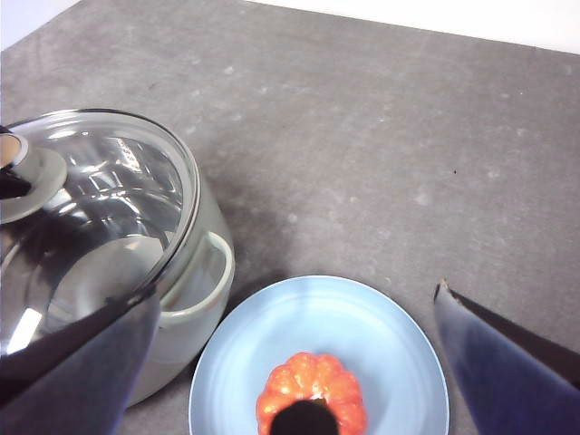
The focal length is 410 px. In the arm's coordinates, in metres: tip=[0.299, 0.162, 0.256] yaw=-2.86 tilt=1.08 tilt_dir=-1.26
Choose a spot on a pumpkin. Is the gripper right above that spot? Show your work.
Pumpkin: pixel (308, 385)
Going straight down, the gripper lands: below the picture
Gap right in the picture ~ 0.001 m
Gap up in the picture ~ 0.031 m
Picture right, in the arm's axes = (cos(yaw), sin(yaw)) = (cos(-2.86), sin(-2.86)) = (-0.961, -0.278)
Picture up, in the arm's axes = (-sin(yaw), cos(yaw)) = (0.278, -0.961)
Move = gap right * picture right + gap up * picture up = 0.001 * (-0.961, -0.278) + 0.031 * (0.278, -0.961) = (0.008, -0.030) m
Goal = tip + move = (0.299, 0.162) + (0.008, -0.030) = (0.307, 0.132) m
Distance to move = sqrt(0.008**2 + (-0.030)**2) = 0.031 m
Lined up (within 0.02 m)? 0.031 >= 0.02, so no
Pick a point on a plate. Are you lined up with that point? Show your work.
Plate: pixel (390, 353)
Going straight down, the gripper lands: below the picture
Gap right in the picture ~ 0.069 m
Gap up in the picture ~ 0.073 m
Picture right, in the arm's axes = (cos(yaw), sin(yaw)) = (cos(-2.86), sin(-2.86)) = (-0.961, -0.278)
Picture up, in the arm's axes = (-sin(yaw), cos(yaw)) = (0.278, -0.961)
Move = gap right * picture right + gap up * picture up = 0.069 * (-0.961, -0.278) + 0.073 * (0.278, -0.961) = (-0.046, -0.089) m
Goal = tip + move = (0.299, 0.162) + (-0.046, -0.089) = (0.253, 0.073) m
Distance to move = sqrt((-0.046)**2 + (-0.089)**2) = 0.100 m
Lined up (within 0.02 m)? 0.100 >= 0.02, so no
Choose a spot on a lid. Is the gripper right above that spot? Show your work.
Lid: pixel (100, 199)
Going straight down, the gripper lands: below the picture
Gap right in the picture ~ -0.206 m
Gap up in the picture ~ 0.212 m
Picture right, in the arm's axes = (cos(yaw), sin(yaw)) = (cos(-2.86), sin(-2.86)) = (-0.961, -0.278)
Picture up, in the arm's axes = (-sin(yaw), cos(yaw)) = (0.278, -0.961)
Move = gap right * picture right + gap up * picture up = -0.206 * (-0.961, -0.278) + 0.212 * (0.278, -0.961) = (0.257, -0.146) m
Goal = tip + move = (0.299, 0.162) + (0.257, -0.146) = (0.556, 0.016) m
Distance to move = sqrt(0.257**2 + (-0.146)**2) = 0.296 m
Lined up (within 0.02 m)? 0.296 >= 0.02, so no
